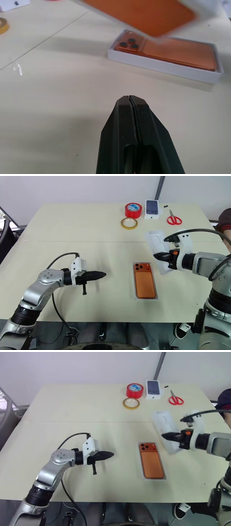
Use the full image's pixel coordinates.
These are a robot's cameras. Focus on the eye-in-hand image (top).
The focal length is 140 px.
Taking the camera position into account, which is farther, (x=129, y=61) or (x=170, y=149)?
(x=129, y=61)

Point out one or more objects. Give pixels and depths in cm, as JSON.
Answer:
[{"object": "white box", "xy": [164, 69], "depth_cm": 22.6}]

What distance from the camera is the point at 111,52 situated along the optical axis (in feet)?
0.789

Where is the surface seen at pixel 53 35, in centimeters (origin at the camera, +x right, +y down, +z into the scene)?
(-13.8, -11.7, 31.6)

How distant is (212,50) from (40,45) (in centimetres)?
31.7

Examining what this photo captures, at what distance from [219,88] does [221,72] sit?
0.027 m

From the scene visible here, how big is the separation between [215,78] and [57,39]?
0.298 metres

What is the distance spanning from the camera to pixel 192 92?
0.204 m

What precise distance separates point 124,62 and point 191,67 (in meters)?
0.105

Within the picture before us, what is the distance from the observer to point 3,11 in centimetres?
41.1

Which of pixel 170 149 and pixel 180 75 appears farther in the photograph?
pixel 180 75

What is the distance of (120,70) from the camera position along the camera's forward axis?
23.6cm

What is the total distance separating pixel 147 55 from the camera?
22.4 cm

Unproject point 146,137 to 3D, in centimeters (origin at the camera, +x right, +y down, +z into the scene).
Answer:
(1.3, 2.1, 6.0)

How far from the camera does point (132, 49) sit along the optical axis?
23.4 centimetres

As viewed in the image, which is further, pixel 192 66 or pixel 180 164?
pixel 192 66

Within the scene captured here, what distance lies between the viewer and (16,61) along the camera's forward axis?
0.249m

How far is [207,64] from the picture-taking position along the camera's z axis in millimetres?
207
